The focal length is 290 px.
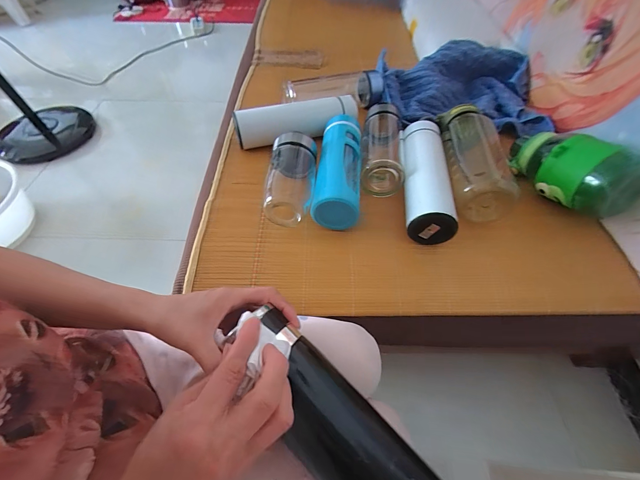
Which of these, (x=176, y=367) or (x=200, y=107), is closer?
(x=176, y=367)

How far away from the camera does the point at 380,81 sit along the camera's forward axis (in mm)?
579

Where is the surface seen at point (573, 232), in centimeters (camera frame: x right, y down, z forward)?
(36.9, -1.1, 41.8)

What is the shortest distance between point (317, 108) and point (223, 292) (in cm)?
38.1

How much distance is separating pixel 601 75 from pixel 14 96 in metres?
1.640

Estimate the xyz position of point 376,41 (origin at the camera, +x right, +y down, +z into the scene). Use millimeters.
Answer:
(202, -714, 1032)

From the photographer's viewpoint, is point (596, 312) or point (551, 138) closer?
point (596, 312)

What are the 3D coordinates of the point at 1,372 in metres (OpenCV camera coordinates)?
(-0.218, 0.091, 0.197)

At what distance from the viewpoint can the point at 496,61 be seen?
1.931 feet

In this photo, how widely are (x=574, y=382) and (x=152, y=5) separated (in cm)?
273.6

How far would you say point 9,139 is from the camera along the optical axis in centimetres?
127.8

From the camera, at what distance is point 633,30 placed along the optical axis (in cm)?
40.7

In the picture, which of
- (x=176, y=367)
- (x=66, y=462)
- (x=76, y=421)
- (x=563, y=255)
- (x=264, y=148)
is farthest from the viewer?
(x=264, y=148)

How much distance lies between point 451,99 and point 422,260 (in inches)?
15.62

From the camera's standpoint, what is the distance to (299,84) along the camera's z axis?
57.9 cm

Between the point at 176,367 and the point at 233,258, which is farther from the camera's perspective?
the point at 233,258

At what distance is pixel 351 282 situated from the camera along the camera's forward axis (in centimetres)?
38.0

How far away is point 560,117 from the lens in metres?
0.517

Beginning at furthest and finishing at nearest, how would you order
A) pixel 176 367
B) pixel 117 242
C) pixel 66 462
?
1. pixel 117 242
2. pixel 176 367
3. pixel 66 462

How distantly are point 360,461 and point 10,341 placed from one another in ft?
0.938

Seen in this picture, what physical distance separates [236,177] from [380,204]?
0.809ft

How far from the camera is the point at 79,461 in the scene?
0.242 metres

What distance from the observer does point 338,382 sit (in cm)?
25.6
